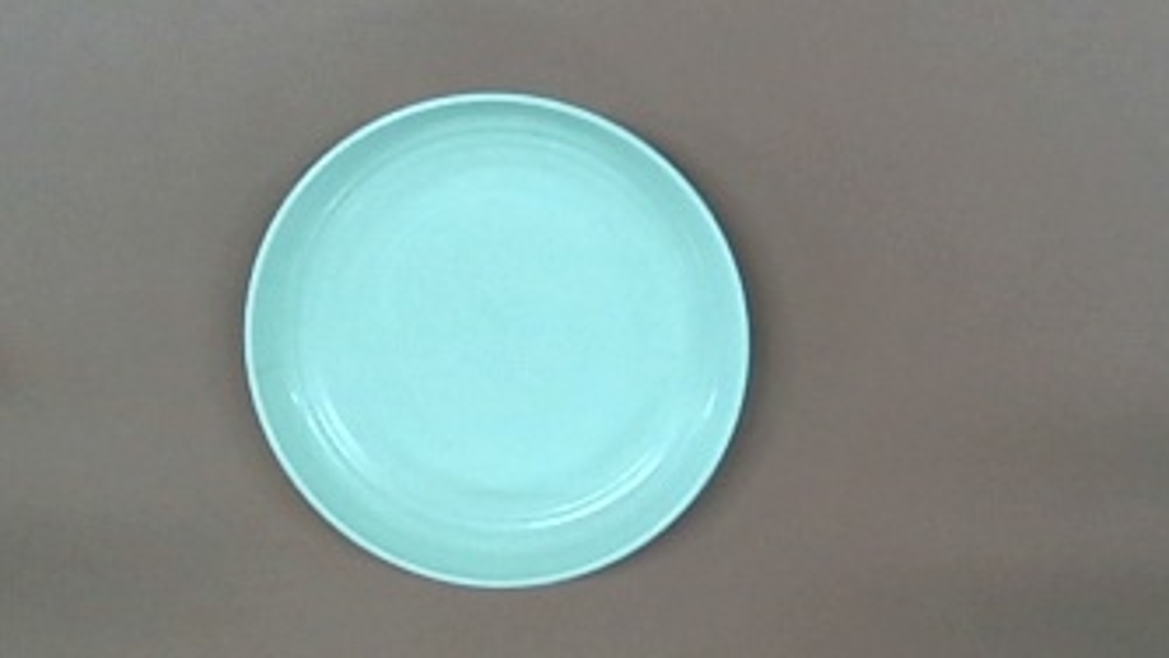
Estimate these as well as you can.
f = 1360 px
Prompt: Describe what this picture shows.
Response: An empty, round, pale turquoise-green plate with a raised rim sits on a plain grey-brown surface.

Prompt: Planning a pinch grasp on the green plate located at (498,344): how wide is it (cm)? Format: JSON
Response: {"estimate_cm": 20.0}

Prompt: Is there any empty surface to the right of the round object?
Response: Yes, the surface to its right is empty.

